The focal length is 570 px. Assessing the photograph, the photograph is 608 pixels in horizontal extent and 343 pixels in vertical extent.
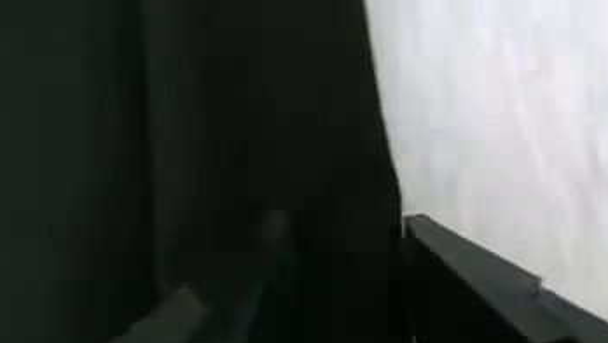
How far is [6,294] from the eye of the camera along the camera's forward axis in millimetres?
111

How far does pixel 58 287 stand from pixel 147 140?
3.3cm

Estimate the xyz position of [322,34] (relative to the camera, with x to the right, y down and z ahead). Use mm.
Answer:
(4, -27, 111)

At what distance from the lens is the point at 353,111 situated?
108mm

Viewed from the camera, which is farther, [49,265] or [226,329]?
[49,265]

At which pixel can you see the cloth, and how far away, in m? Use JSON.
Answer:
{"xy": [341, 331], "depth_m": 0.103}

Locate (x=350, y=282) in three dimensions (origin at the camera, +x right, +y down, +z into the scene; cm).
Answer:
(0.8, 2.0, 10.5)

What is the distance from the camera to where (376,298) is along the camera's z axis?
4.12 inches

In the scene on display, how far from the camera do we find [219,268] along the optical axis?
3.17 inches

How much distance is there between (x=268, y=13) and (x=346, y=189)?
0.04 metres

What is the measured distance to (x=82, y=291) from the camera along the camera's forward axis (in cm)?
11.0

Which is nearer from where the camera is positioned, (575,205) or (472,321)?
(472,321)

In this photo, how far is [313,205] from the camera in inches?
4.20

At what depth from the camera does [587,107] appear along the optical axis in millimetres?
112

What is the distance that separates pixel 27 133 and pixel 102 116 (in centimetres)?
1.6

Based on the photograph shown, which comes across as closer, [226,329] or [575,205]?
[226,329]

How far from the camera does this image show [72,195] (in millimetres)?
112

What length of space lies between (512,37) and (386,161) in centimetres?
3.7
